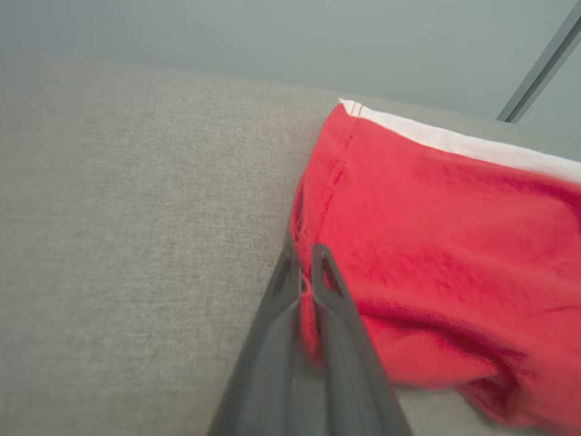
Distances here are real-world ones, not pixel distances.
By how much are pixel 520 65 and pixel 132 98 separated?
644mm

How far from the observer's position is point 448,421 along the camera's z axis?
9.1cm

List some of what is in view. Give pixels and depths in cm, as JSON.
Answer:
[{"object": "garment", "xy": [469, 241], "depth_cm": 12.7}]

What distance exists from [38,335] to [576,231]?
231 mm

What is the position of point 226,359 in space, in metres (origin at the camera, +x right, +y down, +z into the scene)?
(-0.020, 0.044, 0.094)

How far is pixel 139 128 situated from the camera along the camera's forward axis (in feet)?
0.542

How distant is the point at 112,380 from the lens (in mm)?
86

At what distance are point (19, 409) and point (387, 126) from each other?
0.201 metres

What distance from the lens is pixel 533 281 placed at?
0.115m

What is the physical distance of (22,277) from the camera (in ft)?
0.331

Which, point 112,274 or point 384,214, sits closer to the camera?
point 112,274

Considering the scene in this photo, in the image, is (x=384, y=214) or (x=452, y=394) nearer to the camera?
(x=452, y=394)

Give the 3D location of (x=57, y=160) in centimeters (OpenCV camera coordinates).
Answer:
(-10.6, -2.6, 13.8)

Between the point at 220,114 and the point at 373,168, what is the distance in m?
0.103

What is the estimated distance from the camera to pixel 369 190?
0.143 meters

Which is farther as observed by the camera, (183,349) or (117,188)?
(117,188)

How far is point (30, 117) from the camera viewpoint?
15.8cm

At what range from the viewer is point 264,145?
0.173 meters
